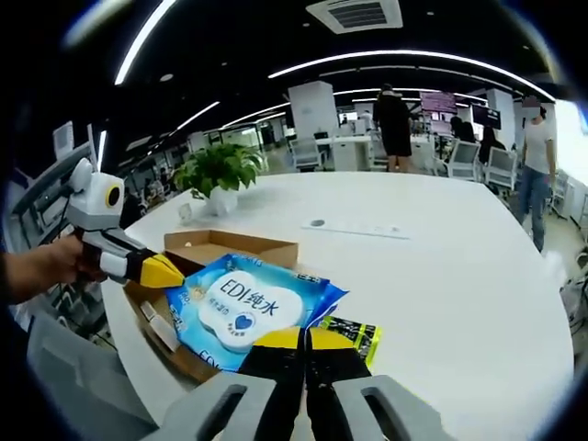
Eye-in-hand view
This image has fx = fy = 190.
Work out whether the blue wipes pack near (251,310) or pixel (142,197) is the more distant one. Pixel (142,197)
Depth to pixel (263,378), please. About 5.5 centimetres
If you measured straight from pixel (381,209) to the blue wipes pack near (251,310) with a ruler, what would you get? About 51.4 centimetres
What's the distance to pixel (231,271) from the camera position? About 20.4 centimetres
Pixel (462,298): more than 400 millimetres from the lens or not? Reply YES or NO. NO
